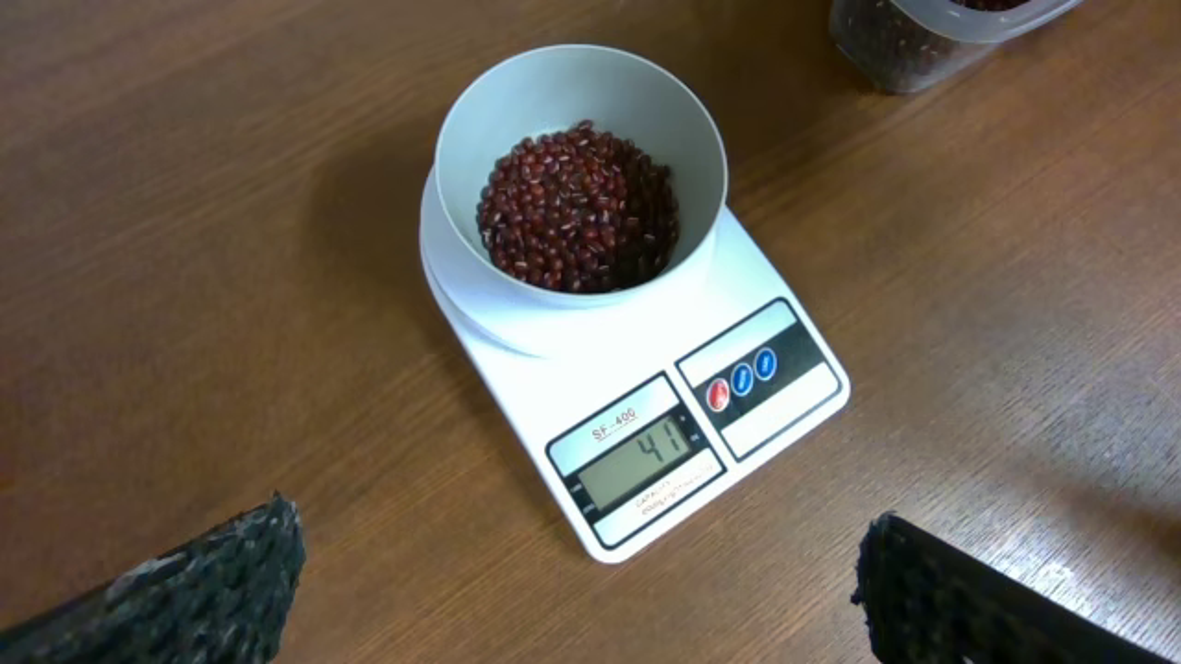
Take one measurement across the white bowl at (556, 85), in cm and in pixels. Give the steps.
Physical size ≈ 11.9 cm
Edges: (436, 176), (726, 176)
Size in the image = 726 - 436 = 290 px
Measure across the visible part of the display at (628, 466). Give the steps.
Physical size ≈ 5.1 cm
Edges: (589, 492), (682, 431)
Size in the image = √((682 - 589)² + (492 - 431)²) = 111 px
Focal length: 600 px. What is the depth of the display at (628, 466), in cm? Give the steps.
Distance from the camera = focal length · physical size / size in the image = 600 · 5.1 / 111 = 27.6 cm
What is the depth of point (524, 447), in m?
0.273
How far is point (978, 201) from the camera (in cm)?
35.2
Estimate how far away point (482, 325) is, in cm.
27.1
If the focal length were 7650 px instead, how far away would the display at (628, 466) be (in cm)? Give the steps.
Distance from the camera = focal length · physical size / size in the image = 7650 · 5.1 / 111 = 351.5 cm
